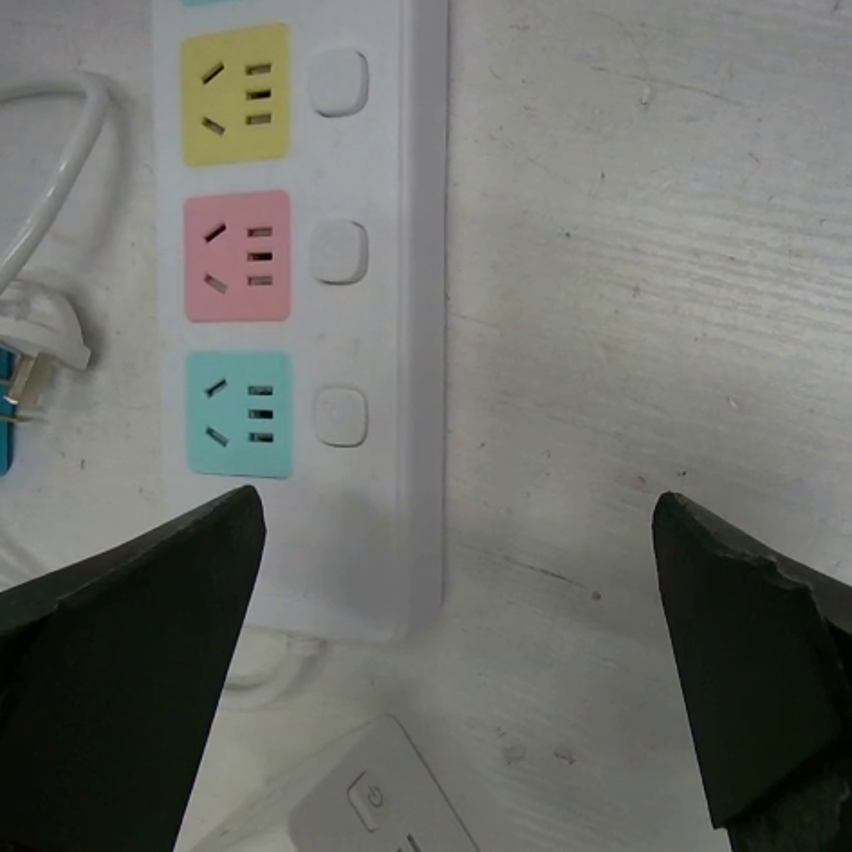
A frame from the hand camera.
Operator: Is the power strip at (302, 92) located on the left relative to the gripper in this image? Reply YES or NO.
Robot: YES
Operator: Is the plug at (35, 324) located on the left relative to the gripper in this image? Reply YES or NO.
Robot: YES
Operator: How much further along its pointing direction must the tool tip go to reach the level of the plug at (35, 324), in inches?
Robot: Estimated 3.2 inches.
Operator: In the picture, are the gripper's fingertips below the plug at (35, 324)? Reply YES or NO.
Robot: YES.
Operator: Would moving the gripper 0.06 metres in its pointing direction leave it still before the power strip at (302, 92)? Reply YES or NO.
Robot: YES
